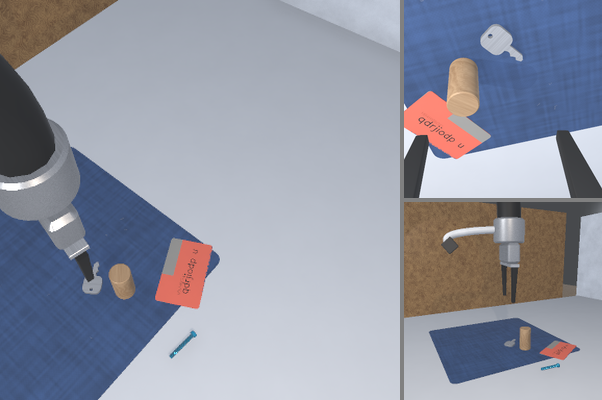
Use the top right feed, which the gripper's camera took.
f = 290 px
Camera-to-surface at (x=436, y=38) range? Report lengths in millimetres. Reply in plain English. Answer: The camera's distance to the surface at (x=436, y=38) comes out to 235 millimetres.
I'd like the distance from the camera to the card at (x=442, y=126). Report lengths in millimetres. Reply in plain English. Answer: The card at (x=442, y=126) lies at roughly 296 millimetres from the camera.
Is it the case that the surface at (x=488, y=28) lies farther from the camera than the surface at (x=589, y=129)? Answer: no
